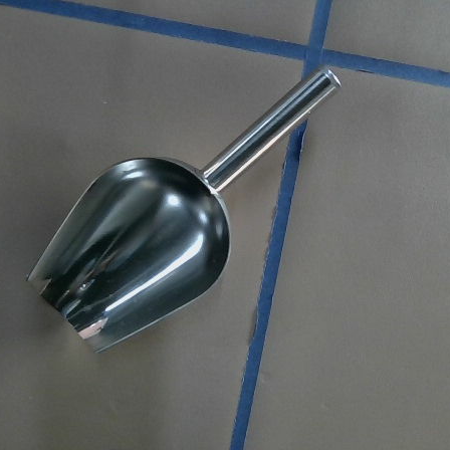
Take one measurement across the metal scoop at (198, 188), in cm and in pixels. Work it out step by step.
Actual size ≈ 23.5 cm
Endpoints: (64, 316), (325, 68)
Size in pixels = √((325 − 64)² + (316 − 68)²) = 360 px
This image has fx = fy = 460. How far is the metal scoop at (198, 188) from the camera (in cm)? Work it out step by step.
Depth = focal length × actual size / size in pixels = 460 × 23.5 / 360 = 30.0 cm
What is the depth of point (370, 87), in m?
0.317
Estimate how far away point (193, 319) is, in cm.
33.3
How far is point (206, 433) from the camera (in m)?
0.342
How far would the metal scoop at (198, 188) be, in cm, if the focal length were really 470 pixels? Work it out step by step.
Depth = focal length × actual size / size in pixels = 470 × 23.5 / 360 = 30.7 cm
